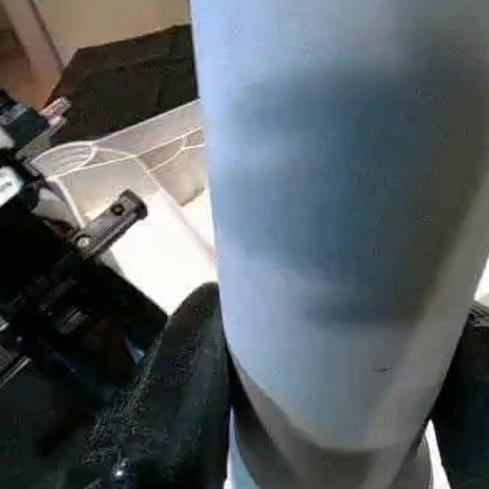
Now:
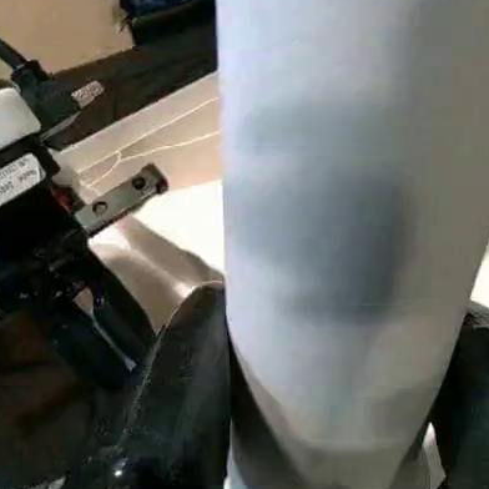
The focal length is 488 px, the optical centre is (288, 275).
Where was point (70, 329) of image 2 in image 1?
[73, 386]
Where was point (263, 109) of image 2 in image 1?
moved
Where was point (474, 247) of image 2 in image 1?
on the gripper
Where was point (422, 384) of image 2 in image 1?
on the gripper
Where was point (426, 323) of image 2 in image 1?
on the gripper
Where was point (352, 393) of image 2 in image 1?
moved
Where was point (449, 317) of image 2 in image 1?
on the gripper
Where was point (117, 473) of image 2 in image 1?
on the gripper
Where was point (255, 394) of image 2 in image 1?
on the gripper
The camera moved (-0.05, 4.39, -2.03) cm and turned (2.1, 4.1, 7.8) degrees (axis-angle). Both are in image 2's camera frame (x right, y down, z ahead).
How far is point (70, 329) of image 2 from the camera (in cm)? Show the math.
Same point in image 1: (73, 386)
Lens distortion: small
With the camera's turn undone = (73, 386) rotated by (-2.1, -4.1, -7.8) degrees = (47, 441)
Disparity in y = 441 - 329 = 112 px
Pixels from centre = 441 - 275 = 166 px
Depth = (focal length * move down - pixels from centre * move ahead) / disparity = (488 * 4.39 - 166 * (-2.03)) / 112 = (2142.32 - (-336.98)) / 112 = 2479.3 / 112 = 22.1 cm
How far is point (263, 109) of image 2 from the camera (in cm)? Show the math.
Same point in image 1: it moved, so can't triangulate
Depth ~ 5.6 cm
